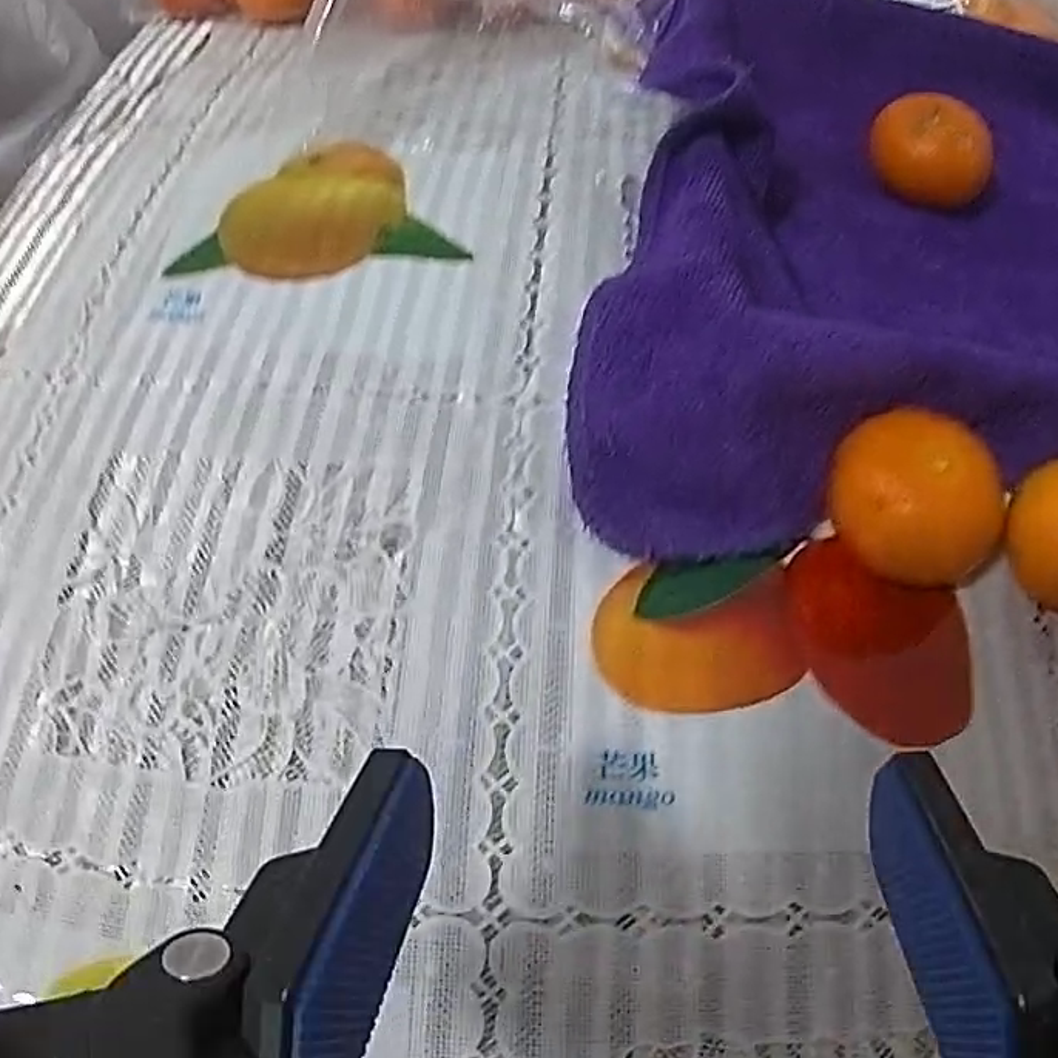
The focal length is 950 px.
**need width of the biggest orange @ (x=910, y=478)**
about 3.8 centimeters

